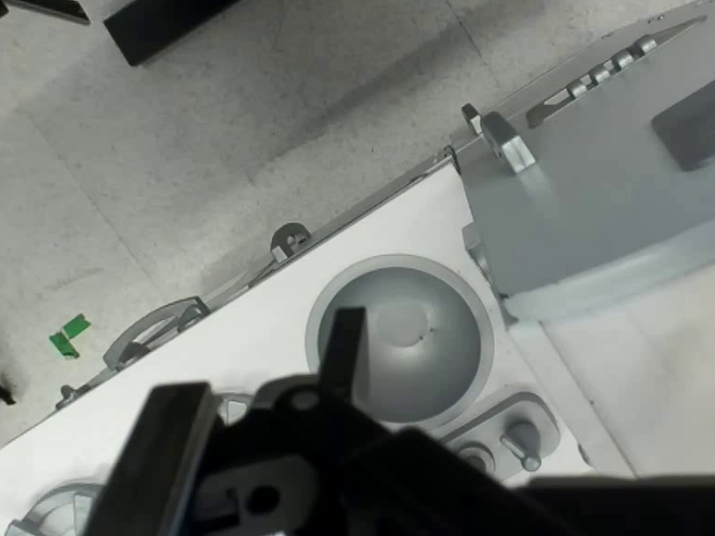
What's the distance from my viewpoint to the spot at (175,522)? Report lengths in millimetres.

Roughly 90 mm from the viewpoint.

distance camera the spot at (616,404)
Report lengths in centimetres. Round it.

Approximately 18 cm.

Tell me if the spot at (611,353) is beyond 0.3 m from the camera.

no

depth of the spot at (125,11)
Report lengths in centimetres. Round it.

I'd estimate 101 cm.

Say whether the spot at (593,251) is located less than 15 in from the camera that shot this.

yes

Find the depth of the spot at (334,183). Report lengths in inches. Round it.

Looks like 41 in.

